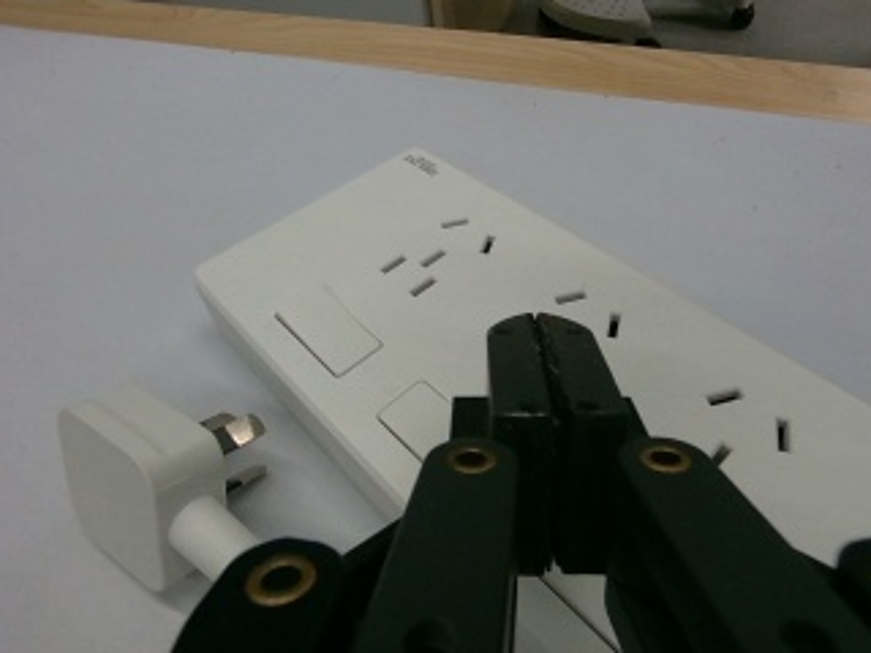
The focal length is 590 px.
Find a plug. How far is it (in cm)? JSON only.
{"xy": [145, 469], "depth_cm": 11.1}
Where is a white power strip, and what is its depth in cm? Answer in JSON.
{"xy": [357, 295], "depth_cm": 15.5}
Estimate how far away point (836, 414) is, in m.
0.12
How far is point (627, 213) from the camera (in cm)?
21.0
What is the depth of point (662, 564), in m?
0.06
